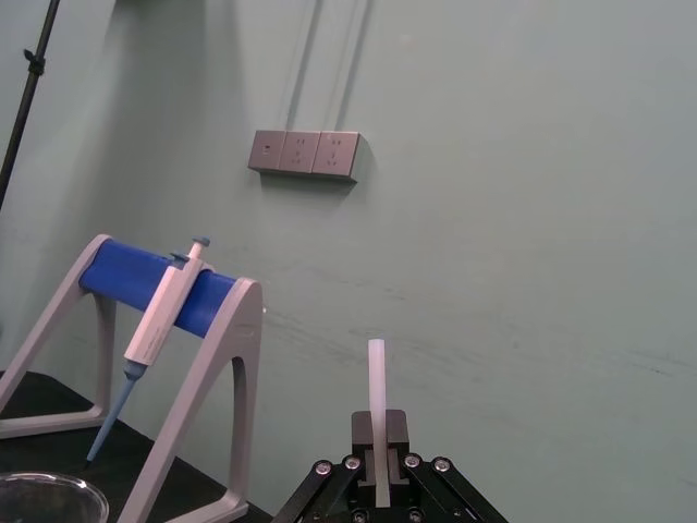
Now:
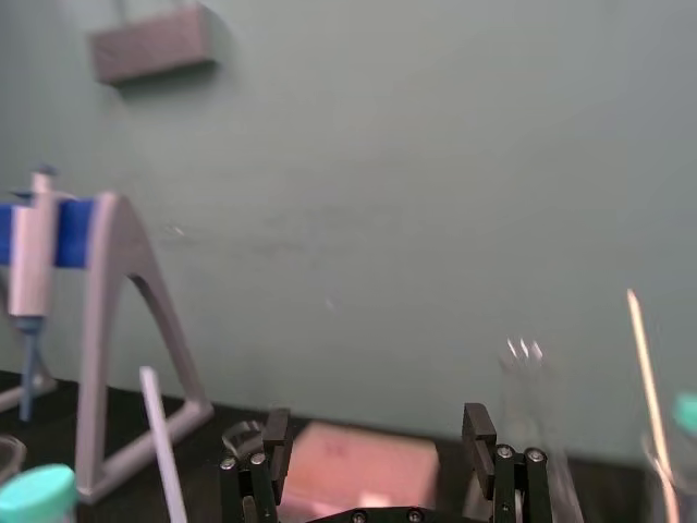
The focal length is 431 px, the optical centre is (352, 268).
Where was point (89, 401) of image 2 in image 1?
[155, 466]
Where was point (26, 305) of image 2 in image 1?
[138, 352]
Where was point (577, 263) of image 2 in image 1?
[670, 491]
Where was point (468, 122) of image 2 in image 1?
[577, 306]
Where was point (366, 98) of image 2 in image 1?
[481, 253]
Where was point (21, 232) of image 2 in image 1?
[163, 287]
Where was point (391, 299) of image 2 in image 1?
[449, 452]
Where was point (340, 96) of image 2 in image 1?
[457, 244]
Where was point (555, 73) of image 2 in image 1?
[680, 289]
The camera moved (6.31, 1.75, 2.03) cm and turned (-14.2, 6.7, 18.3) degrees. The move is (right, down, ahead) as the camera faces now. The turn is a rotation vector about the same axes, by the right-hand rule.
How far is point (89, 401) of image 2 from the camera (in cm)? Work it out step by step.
Same point in image 1: (155, 466)
Lens distortion: small
With the camera's turn undone = (155, 466) rotated by (14.2, -6.7, -18.3) degrees = (168, 411)
Parallax in x = 168 - 89 = 79 px
Pixels from centre = 168 - 352 = -184 px
Depth = (focal length * move right - pixels from centre * move ahead) / parallax = (431 * 6.31 - (-184) * 2.03) / 79 = (2719.61 - (-373.52)) / 79 = 3093.13 / 79 = 39.2 cm
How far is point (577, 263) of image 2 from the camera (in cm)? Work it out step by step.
Same point in image 1: (670, 491)
Lens distortion: small
With the camera's turn undone = (670, 491) rotated by (14.2, -6.7, -18.3) degrees = (613, 273)
Parallax in x = 613 - 577 = 36 px
Pixels from centre = 613 - 352 = 261 px
Depth = (focal length * move right - pixels from centre * move ahead) / parallax = (431 * 6.31 - 261 * 2.03) / 36 = (2719.61 - 529.83) / 36 = 2189.78 / 36 = 60.8 cm
